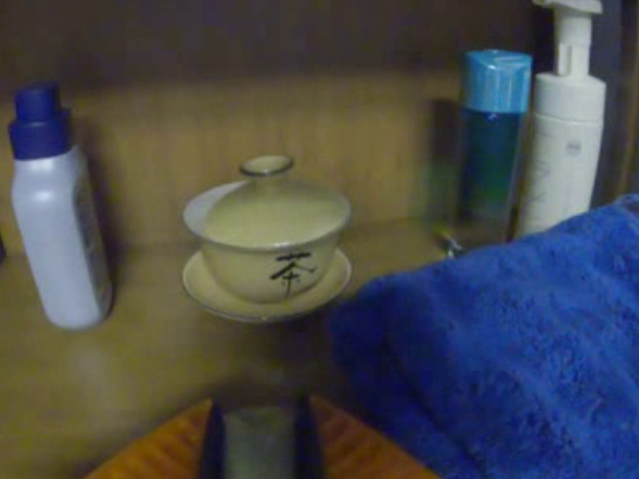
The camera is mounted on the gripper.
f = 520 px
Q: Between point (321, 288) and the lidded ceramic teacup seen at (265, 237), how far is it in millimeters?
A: ~51 mm
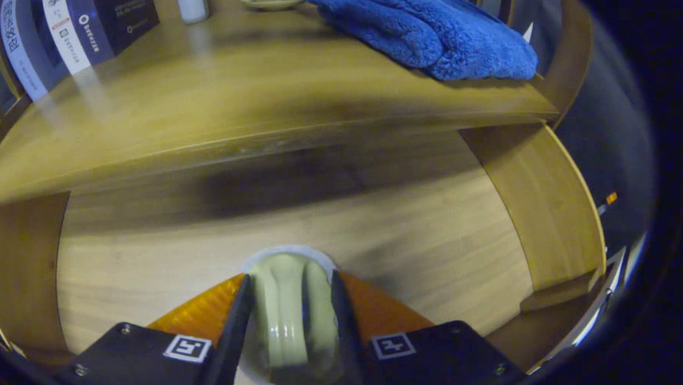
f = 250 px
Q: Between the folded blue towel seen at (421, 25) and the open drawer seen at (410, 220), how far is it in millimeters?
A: ~169 mm
